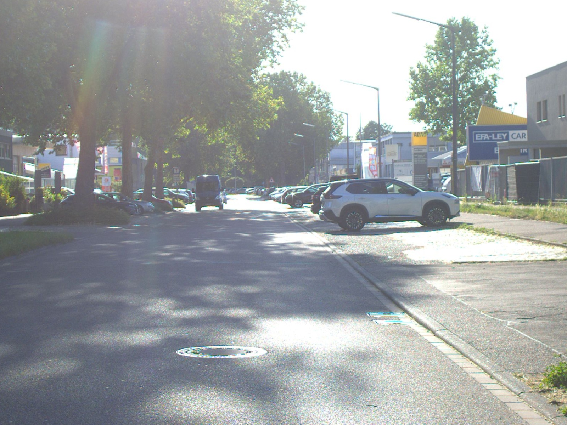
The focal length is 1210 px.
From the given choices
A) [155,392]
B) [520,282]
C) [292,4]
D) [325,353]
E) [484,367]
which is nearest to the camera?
[155,392]

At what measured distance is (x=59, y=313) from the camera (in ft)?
51.3

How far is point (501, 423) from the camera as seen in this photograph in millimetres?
8140

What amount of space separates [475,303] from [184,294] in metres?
4.35

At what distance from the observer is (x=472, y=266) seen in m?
21.8

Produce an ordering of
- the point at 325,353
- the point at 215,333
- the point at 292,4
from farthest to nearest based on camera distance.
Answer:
the point at 292,4 > the point at 215,333 > the point at 325,353

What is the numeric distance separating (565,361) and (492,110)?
72066 mm

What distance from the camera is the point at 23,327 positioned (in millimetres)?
14254

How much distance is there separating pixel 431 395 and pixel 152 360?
9.73ft

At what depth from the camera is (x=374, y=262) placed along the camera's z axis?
79.7ft

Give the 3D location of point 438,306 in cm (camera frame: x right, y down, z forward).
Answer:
(199, 120, 1560)

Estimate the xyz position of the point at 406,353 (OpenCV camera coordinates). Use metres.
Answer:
(1.18, 1.34, 11.63)

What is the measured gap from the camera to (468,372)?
10421 mm

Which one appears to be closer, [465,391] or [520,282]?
[465,391]

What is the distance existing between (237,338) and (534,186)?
148 feet

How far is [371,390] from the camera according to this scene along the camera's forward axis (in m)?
9.38

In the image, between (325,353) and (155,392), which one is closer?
(155,392)

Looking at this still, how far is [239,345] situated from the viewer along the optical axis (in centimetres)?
1214

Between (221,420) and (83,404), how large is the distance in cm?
118

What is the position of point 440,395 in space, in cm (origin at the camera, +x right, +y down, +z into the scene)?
(118, 137, 917)

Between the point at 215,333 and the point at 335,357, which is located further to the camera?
the point at 215,333

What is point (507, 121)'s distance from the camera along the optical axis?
79801 mm

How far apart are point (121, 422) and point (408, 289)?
1046 cm
